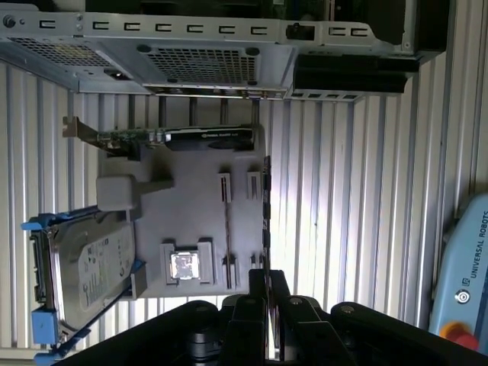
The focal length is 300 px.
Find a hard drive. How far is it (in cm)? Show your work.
Position in the image: (85, 253)
Edges: (77, 217), (87, 324)
Apparent size = sqrt((87 - 77)**2 + (324 - 217)**2) = 107 px
Physical size ~ 9.9 cm
Distance from the camera = focal length * physical size / apparent size = 300 * 9.9 / 107 = 27.8 cm
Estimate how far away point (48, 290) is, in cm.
24.0
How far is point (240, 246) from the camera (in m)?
0.382
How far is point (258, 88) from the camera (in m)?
0.321
